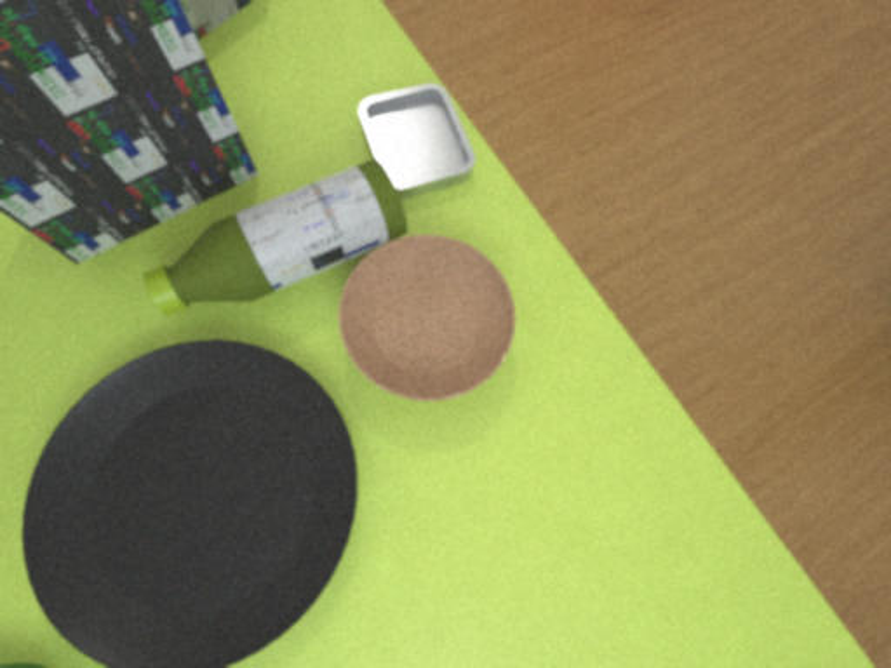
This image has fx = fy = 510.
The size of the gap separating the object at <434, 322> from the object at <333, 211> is 0.005 m.
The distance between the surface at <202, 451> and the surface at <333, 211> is 0.172 m.
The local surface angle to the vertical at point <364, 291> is 42°.
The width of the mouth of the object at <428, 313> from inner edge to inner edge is 0.111 m.
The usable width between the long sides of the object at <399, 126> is 0.063 m.
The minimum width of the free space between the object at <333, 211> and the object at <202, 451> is 0.018 m.
